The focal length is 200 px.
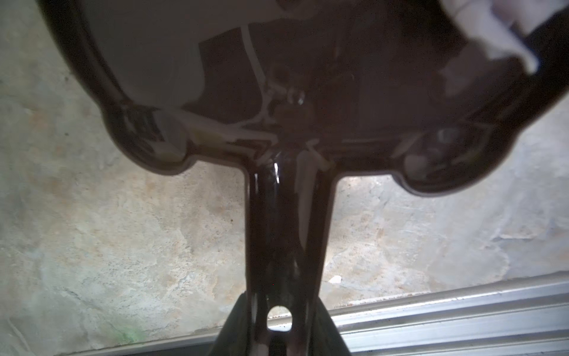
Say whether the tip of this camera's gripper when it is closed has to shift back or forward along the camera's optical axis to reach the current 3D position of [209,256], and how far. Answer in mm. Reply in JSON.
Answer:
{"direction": "forward", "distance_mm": 45}

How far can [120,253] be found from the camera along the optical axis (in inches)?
5.87

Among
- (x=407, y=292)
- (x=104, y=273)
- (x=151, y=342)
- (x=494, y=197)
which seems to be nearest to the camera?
(x=494, y=197)

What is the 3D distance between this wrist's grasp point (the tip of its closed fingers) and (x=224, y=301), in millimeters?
77

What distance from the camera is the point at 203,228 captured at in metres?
0.131

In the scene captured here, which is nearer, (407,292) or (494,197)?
(494,197)

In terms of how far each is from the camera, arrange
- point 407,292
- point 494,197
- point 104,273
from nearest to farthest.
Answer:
1. point 494,197
2. point 407,292
3. point 104,273

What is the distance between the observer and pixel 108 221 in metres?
0.139

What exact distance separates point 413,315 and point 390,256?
4.9cm

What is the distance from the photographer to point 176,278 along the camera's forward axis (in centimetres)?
15.1

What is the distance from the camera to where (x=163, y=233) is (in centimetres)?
13.7

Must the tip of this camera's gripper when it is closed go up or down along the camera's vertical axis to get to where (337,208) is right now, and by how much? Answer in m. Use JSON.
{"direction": "up", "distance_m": 0.041}

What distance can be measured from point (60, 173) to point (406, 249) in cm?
22.3

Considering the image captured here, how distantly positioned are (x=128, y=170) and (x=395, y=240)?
166 millimetres

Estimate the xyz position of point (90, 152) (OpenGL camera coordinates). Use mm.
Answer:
(-112, 22, -121)

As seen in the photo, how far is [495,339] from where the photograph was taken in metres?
0.133

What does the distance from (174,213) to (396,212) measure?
0.442 ft

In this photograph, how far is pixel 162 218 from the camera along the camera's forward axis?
13.2 centimetres

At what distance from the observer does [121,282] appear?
0.528ft

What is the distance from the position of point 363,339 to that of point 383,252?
74 mm

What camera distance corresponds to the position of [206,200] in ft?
0.403

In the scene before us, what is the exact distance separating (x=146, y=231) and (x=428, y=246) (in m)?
0.181

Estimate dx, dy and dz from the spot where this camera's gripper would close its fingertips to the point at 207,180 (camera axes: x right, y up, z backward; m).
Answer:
(-0.040, 0.056, -0.024)

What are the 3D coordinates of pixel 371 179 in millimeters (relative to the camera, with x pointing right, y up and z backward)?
(51, 5, -106)

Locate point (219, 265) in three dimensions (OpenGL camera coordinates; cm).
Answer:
(-4.0, -5.0, -14.1)

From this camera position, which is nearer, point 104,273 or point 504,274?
point 504,274

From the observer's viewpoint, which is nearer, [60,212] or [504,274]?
[504,274]
